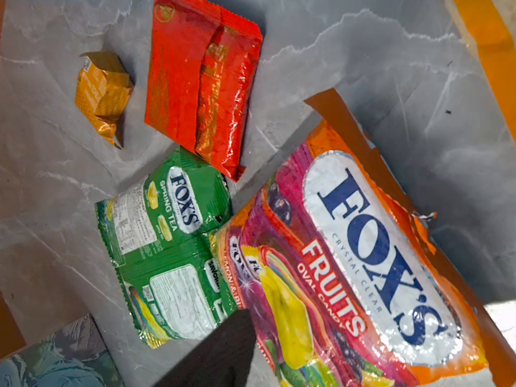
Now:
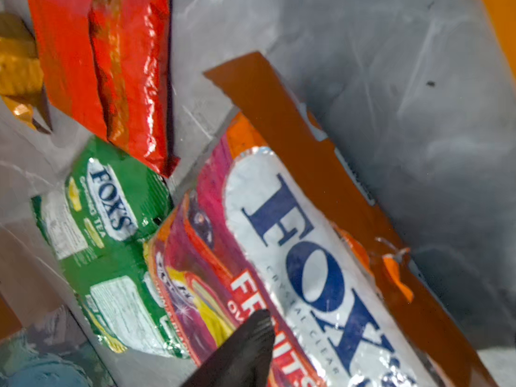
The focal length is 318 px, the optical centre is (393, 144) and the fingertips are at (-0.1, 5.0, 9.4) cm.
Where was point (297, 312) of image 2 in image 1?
[353, 267]
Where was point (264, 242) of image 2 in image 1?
[332, 216]
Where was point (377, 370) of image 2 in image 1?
[409, 306]
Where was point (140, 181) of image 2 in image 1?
[208, 186]
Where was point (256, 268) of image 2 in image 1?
[324, 236]
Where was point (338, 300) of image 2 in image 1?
[384, 255]
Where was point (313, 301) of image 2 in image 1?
[365, 257]
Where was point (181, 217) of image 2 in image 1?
[260, 205]
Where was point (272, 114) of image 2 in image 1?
[345, 128]
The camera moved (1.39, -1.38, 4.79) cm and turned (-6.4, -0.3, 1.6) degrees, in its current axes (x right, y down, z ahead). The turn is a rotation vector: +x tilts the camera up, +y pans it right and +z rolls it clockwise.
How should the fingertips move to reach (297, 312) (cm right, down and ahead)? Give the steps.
Same point in image 1: (353, 267)
Lens distortion: small
With the camera's turn undone = (353, 267) rotated by (6.4, 0.3, -1.6) degrees = (359, 229)
Disparity in y = 229 - 312 = -83 px
Pixels from centre = 229 - 144 = 85 px
Depth = (focal length · move down - pixels from centre · move ahead) / disparity = (318 · (-1.38) - 85 · 4.79) / (-83) = (-438.84 - 407.15) / (-83) = -845.99 / (-83) = 10.2 cm
Right of the camera ≈ -3.1 cm
Down from the camera ≈ 5.1 cm
From the fingertips = (right, down, depth) - fingertips = (-3.1, 5.1, 10.2) - (-0.1, 5.0, 9.4) = (-3.0, 0.1, 0.8) cm
If I closed now, would that point be between the fingertips? maybe
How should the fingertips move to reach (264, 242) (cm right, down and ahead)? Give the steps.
Same point in image 1: (332, 216)
Lens distortion: small
With the camera's turn undone = (332, 216) rotated by (6.4, 0.3, -1.6) degrees = (336, 181)
Disparity in x = 336 - 264 = 72 px
Pixels from centre = 336 - 393 = -57 px
Depth = (focal length · move right - pixels from centre · move ahead) / disparity = (318 · 1.39 - (-57) · 4.79) / 72 = (442.02 - (-273.03)) / 72 = 715.05 / 72 = 9.9 cm
Right of the camera ≈ -4.0 cm
Down from the camera ≈ 2.9 cm
From the fingertips = (right, down, depth) - fingertips = (-4.0, 2.9, 9.9) - (-0.1, 5.0, 9.4) = (-3.9, -2.1, 0.5) cm
If I closed now, would that point be between the fingertips? maybe
